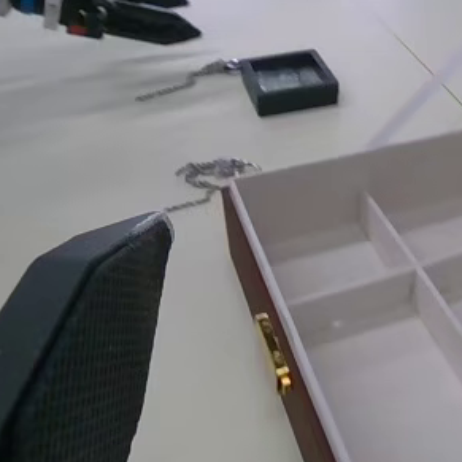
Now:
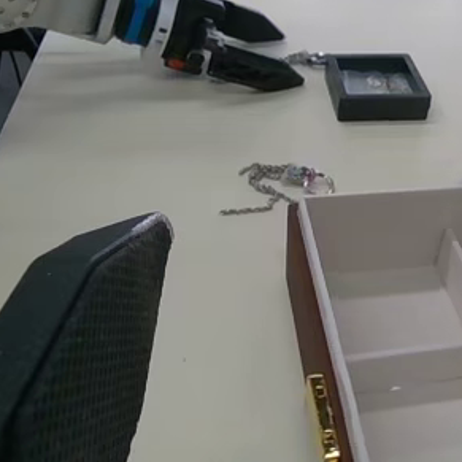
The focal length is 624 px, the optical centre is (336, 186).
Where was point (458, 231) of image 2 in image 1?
[371, 189]
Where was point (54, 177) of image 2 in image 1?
[5, 203]
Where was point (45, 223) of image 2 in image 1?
[4, 243]
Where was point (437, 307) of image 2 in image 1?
[363, 256]
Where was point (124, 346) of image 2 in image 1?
on the gripper
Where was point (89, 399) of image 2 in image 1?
on the gripper
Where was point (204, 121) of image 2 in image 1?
[136, 134]
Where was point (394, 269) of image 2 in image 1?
[322, 231]
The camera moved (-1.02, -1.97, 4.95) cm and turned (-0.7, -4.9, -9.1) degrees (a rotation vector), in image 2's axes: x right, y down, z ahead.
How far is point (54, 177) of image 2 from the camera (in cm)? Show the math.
Match in image 1: (5, 203)
Lens distortion: small
Corrected for the turn = (5, 203) rotated by (0.7, 4.9, 9.1) degrees = (72, 149)
Shift in y = 149 - 177 = -28 px
Pixels from centre = 149 - 186 = -37 px
Depth = (focal length * move down - pixels from centre * move ahead) / shift = (624 * (-1.97) - (-37) * 4.95) / (-28) = (-1229.28 - (-183.15)) / (-28) = -1046.13 / (-28) = 37.4 cm
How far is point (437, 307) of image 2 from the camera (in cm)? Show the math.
Match in image 1: (363, 256)
Lens distortion: small
Corrected for the turn = (363, 256) rotated by (0.7, 4.9, 9.1) degrees = (406, 256)
Shift in y = 256 - 307 = -51 px
Pixels from centre = 256 - 186 = 70 px
Depth = (focal length * move down - pixels from centre * move ahead) / shift = (624 * (-1.97) - 70 * 4.95) / (-51) = (-1229.28 - 346.5) / (-51) = -1575.78 / (-51) = 30.9 cm
